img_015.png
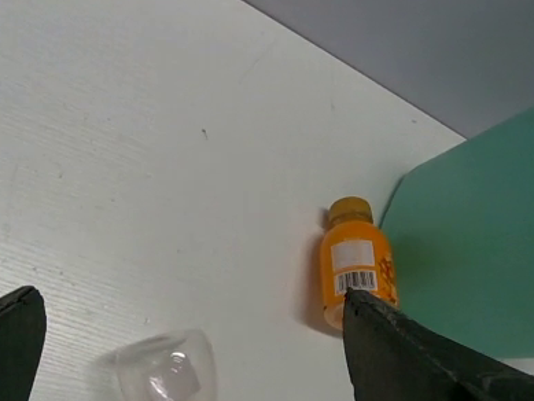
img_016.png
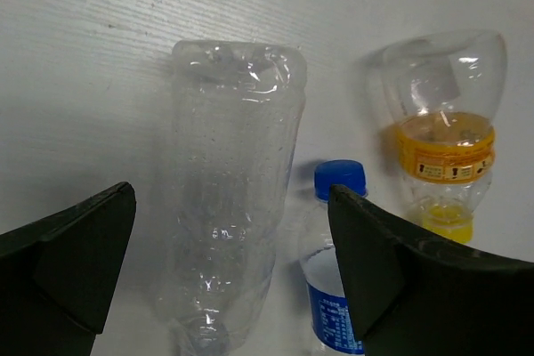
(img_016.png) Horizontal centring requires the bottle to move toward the left.
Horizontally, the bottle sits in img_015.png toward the left.
